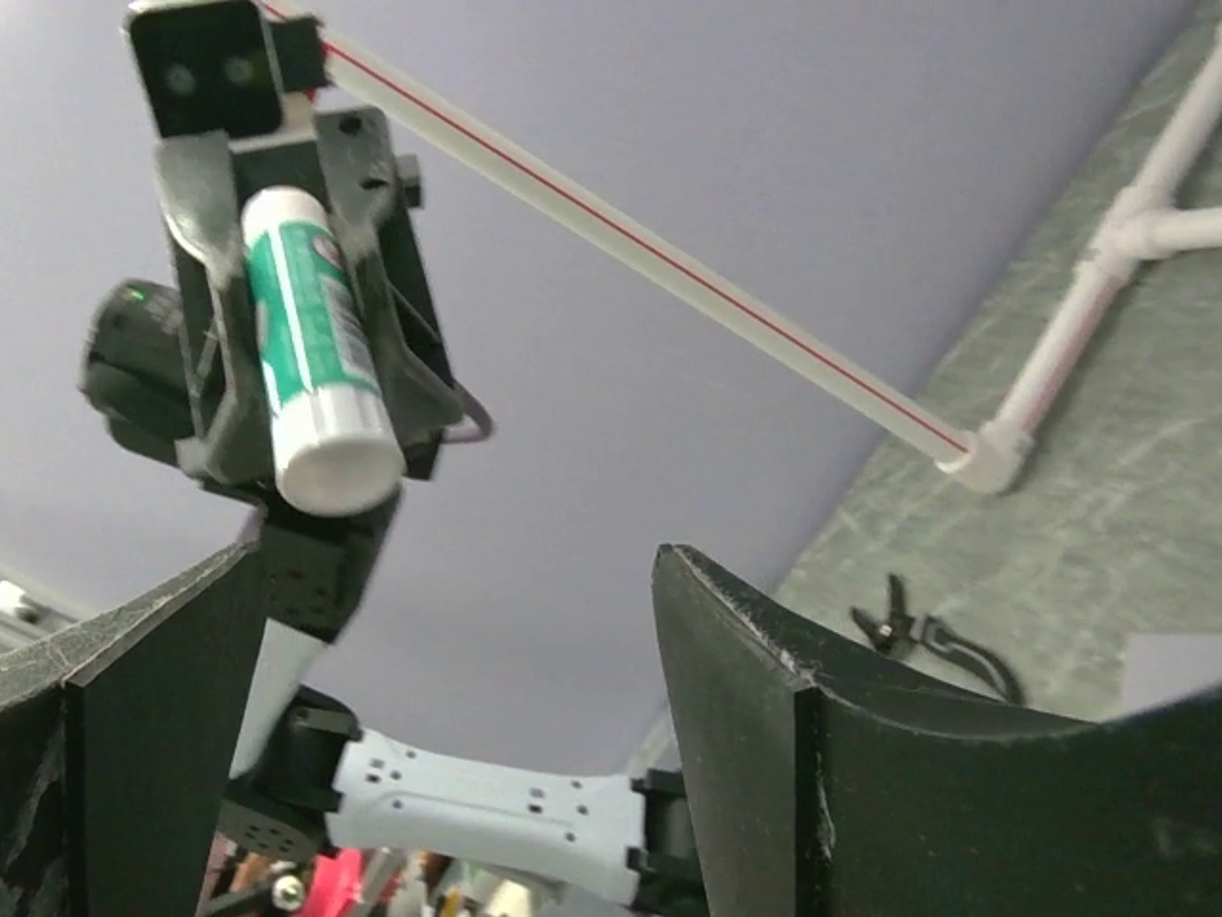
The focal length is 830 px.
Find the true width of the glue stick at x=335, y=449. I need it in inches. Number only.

0.7

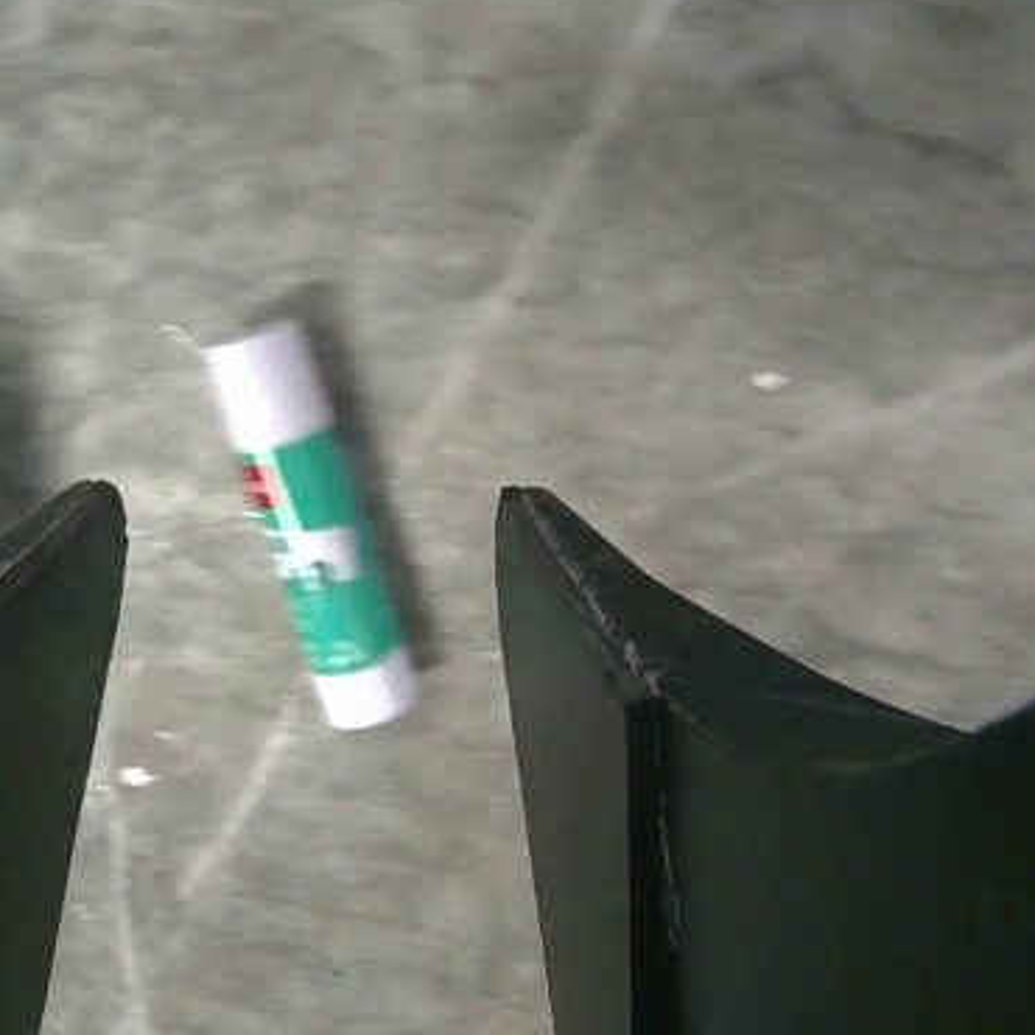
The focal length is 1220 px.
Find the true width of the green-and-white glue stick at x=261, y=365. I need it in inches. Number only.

0.7

